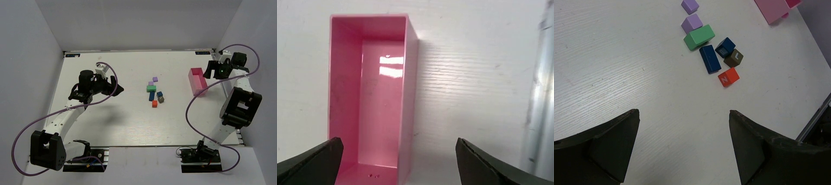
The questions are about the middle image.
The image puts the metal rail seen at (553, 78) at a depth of 230 millimetres.
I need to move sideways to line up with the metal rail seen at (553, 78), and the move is 166 millimetres to the right.
